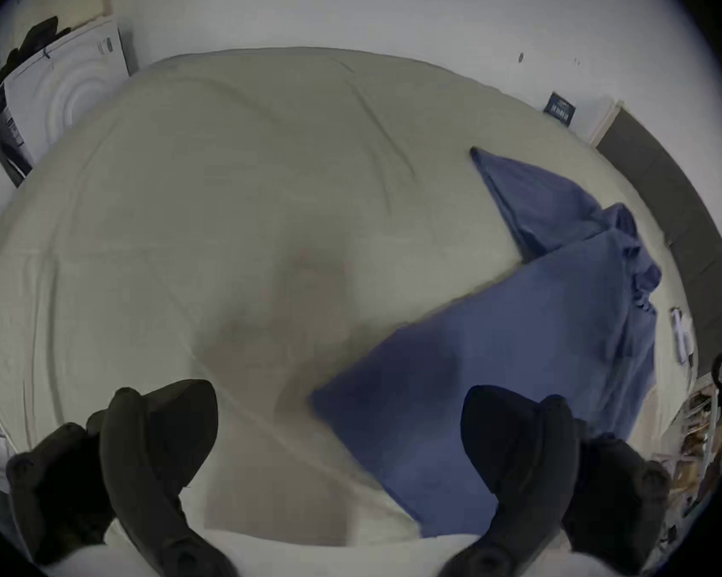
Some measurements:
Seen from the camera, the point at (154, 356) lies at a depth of 108 mm.
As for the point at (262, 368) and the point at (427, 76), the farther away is the point at (427, 76).
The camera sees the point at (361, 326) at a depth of 139 mm.
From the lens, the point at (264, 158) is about 188 mm away.
